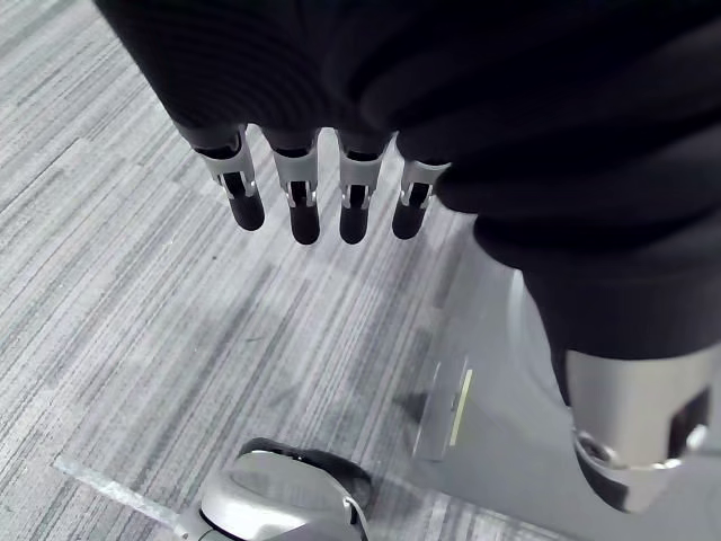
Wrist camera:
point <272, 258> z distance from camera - 57.6 centimetres.
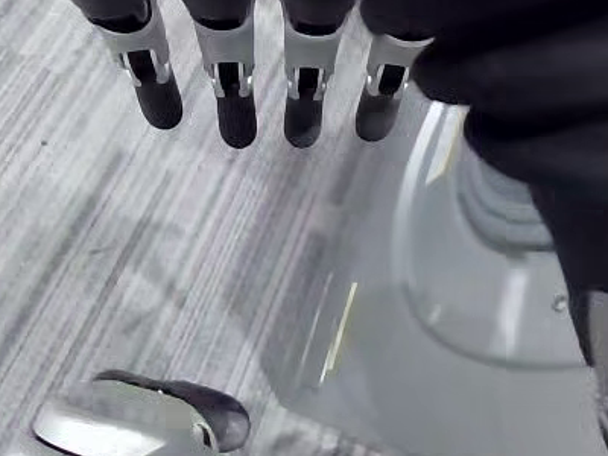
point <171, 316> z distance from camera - 56.1 centimetres.
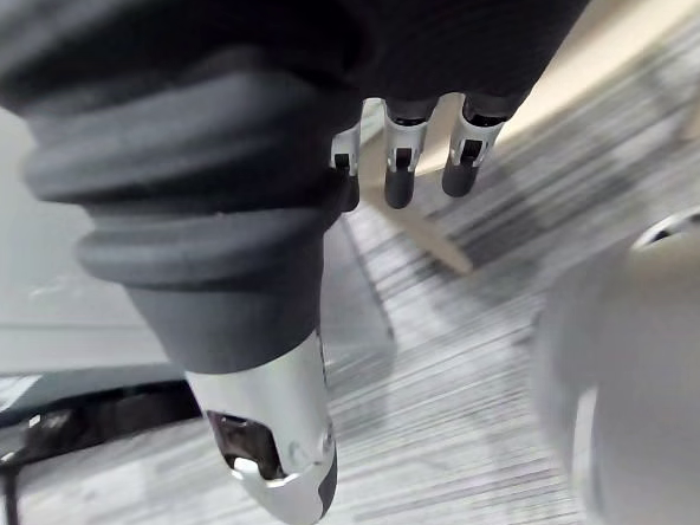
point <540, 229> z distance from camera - 56.2 centimetres.
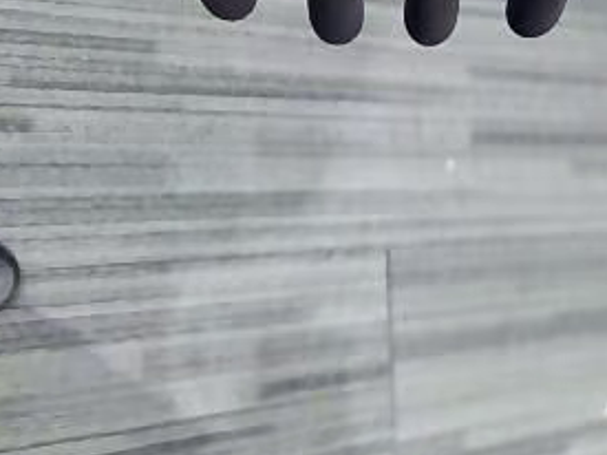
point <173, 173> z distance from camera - 57.5 centimetres.
